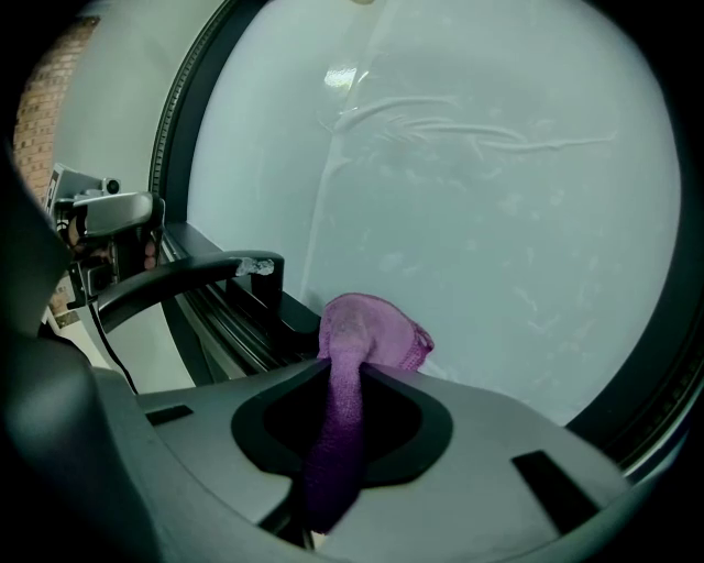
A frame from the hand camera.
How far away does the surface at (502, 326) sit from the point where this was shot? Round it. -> 4 in.
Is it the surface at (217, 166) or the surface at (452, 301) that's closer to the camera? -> The surface at (452, 301).
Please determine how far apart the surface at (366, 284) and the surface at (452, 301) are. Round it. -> 3 in.
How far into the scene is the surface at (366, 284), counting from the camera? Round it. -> 5 in.
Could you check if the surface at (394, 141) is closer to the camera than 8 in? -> Yes.
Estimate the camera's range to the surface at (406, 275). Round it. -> 5 in.
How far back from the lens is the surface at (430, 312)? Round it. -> 5 in.
